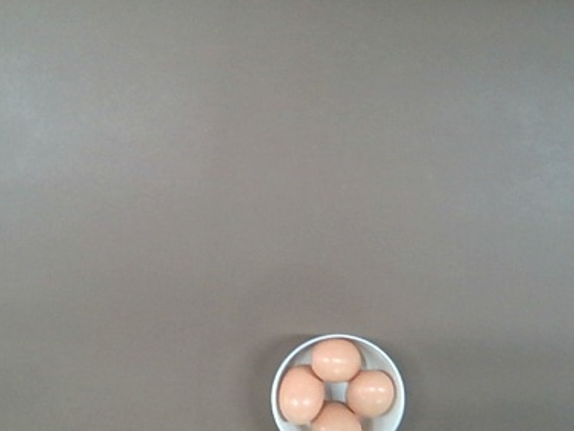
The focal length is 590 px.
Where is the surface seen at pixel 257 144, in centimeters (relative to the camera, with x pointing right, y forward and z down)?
(-2.9, 56.7, -6.7)

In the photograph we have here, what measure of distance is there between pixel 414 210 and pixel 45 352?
0.385 m

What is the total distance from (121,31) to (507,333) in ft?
1.535

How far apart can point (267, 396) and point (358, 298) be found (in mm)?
131

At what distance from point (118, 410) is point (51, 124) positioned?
0.288 metres

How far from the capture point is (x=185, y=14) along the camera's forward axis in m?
0.560

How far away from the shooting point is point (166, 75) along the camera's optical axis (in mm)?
560

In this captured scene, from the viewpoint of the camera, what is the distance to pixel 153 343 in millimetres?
565

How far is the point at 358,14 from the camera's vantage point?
569 mm

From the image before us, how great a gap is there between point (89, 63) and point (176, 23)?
0.091 metres

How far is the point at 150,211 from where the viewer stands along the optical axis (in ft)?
1.844

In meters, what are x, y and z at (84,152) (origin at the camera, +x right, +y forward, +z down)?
(-0.194, 0.557, -0.061)

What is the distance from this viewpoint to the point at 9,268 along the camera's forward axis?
556 mm

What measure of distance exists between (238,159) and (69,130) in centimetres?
16.4

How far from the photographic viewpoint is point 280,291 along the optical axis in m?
0.571

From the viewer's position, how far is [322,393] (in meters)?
0.531

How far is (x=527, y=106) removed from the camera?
1.903ft

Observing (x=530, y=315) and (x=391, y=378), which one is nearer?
(x=391, y=378)

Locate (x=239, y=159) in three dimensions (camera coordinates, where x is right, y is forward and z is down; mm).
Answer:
(-46, 566, -52)
